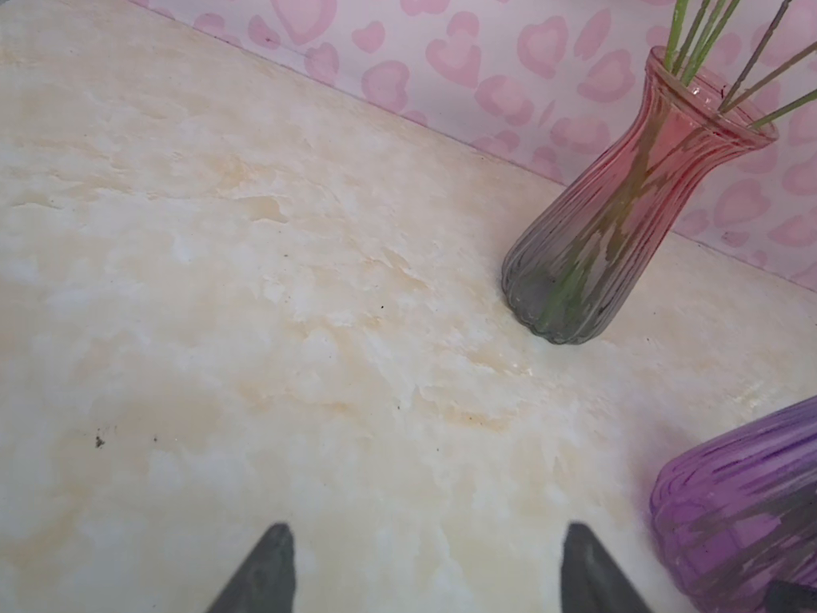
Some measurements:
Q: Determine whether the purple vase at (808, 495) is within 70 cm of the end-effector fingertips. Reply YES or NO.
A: YES.
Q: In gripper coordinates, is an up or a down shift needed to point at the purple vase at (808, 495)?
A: Down.
